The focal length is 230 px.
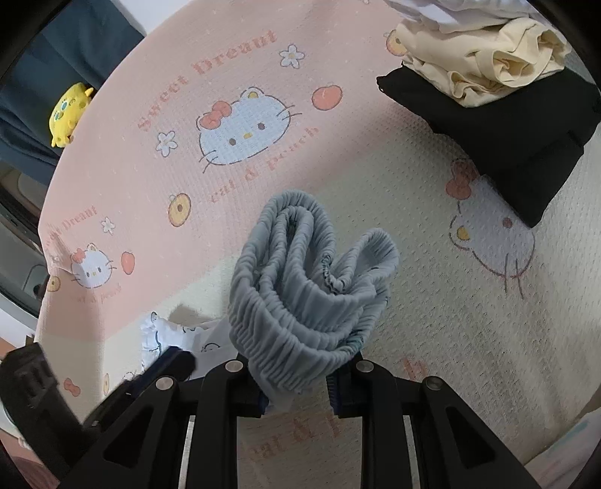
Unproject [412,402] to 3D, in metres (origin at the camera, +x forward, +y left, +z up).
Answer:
(0.068, -0.042, -0.053)

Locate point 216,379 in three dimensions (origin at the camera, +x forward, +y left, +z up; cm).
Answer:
(7.4, 3.2, -4.5)

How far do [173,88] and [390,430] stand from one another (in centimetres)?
53.0

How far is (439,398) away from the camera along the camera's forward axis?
0.063m

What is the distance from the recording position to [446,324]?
0.492ft

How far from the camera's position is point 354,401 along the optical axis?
73 millimetres

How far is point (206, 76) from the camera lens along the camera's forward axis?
301mm

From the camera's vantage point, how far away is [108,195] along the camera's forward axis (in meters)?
0.393

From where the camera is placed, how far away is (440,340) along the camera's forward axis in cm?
14.7

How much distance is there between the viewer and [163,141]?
36.1 centimetres

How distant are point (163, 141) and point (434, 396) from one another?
529 mm

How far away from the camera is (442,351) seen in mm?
143

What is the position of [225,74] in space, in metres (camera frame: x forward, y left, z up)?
(0.305, 0.139, 0.340)

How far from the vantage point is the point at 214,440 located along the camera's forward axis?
0.158ft
